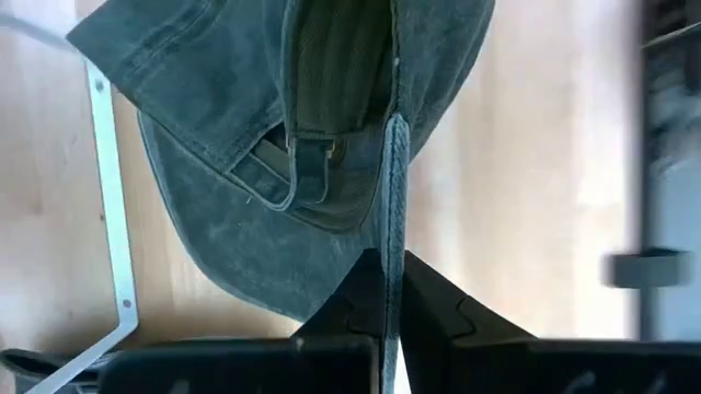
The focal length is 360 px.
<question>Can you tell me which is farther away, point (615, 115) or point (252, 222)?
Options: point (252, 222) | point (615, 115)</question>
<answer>point (615, 115)</answer>
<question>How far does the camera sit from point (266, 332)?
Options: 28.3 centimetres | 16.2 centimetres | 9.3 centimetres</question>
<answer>28.3 centimetres</answer>
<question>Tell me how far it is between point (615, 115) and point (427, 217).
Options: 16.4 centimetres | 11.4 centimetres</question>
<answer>16.4 centimetres</answer>
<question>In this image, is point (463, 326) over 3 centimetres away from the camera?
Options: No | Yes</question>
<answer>Yes</answer>
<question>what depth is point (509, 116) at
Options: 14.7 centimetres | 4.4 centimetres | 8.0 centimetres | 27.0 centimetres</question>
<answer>27.0 centimetres</answer>
